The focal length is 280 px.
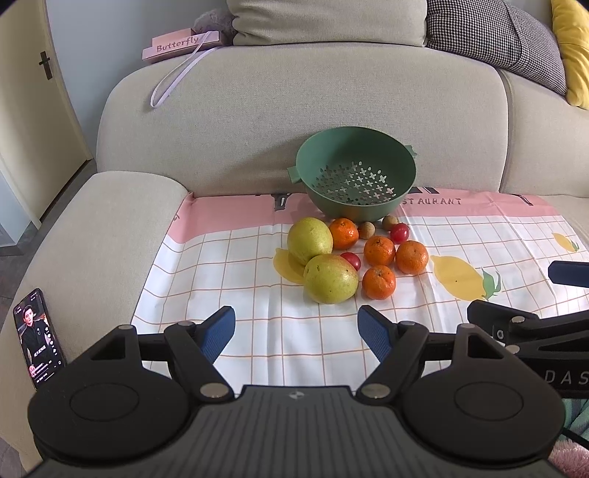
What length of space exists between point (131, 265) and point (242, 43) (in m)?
0.492

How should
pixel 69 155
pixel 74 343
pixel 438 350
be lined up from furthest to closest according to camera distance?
pixel 69 155
pixel 74 343
pixel 438 350

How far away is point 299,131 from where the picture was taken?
0.490 m

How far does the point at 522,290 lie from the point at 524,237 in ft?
0.455

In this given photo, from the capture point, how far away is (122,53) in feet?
1.702

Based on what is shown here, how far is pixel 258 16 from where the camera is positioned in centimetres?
40.1

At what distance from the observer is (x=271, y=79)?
17.72 inches

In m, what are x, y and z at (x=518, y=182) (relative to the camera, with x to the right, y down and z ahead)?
(0.578, -0.161, 0.529)

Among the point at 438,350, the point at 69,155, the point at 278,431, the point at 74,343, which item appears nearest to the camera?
the point at 278,431

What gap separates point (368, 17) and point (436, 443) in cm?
62.4

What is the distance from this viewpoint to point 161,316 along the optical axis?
1.180 ft

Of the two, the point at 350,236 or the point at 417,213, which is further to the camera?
the point at 417,213

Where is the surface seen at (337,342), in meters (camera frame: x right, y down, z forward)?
(0.048, 0.120, 0.315)

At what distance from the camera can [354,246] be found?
1.351ft

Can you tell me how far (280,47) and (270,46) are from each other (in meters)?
0.022

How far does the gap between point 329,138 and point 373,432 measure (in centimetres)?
49.9

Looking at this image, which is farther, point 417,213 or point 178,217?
point 178,217

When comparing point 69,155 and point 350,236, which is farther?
point 69,155

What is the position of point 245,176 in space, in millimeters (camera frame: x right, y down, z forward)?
(-105, -137, 537)

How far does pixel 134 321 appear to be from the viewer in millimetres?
330

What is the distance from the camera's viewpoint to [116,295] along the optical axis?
1.093 ft

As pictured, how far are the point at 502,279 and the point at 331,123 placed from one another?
41.1cm

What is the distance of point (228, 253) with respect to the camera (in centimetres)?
42.1
